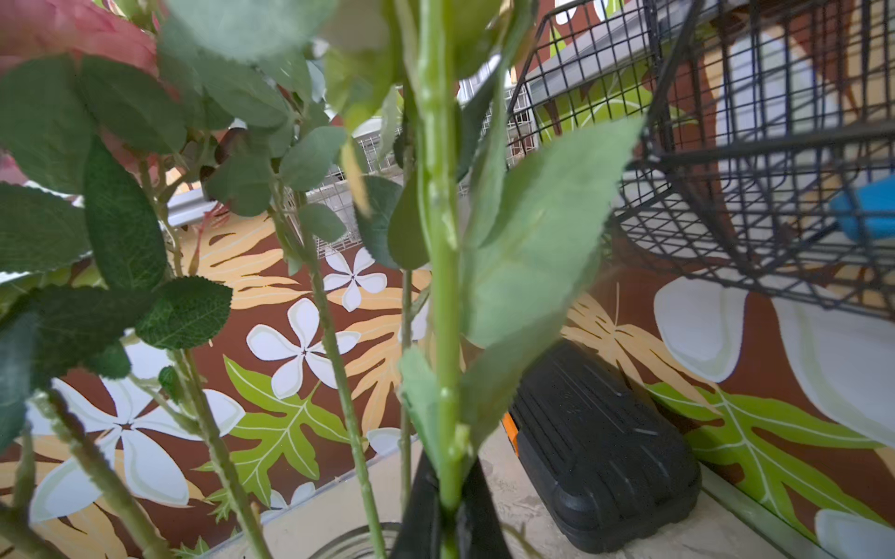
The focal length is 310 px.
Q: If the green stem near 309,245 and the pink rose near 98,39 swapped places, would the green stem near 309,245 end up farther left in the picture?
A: yes
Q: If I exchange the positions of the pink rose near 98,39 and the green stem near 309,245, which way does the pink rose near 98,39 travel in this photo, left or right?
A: right
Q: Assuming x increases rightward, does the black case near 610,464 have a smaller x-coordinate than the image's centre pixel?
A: no
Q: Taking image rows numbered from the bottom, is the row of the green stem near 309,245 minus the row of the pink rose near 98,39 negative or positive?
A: negative
